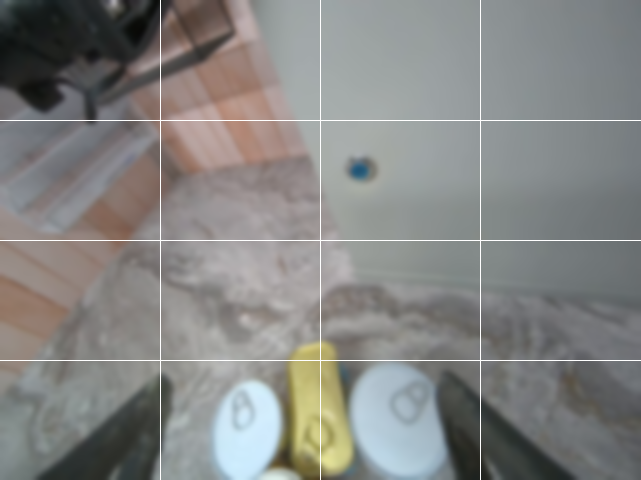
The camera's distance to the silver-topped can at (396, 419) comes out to 216 mm.
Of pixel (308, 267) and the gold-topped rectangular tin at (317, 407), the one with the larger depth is pixel (308, 267).
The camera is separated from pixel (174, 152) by 791 mm.
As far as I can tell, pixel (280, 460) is 234 mm from the camera.
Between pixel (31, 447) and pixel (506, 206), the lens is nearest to pixel (506, 206).
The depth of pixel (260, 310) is 396 mm.
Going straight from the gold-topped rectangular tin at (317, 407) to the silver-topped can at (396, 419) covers 72 mm.
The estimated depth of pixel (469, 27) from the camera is 144 mm.
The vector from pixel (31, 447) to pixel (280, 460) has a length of 446 mm.
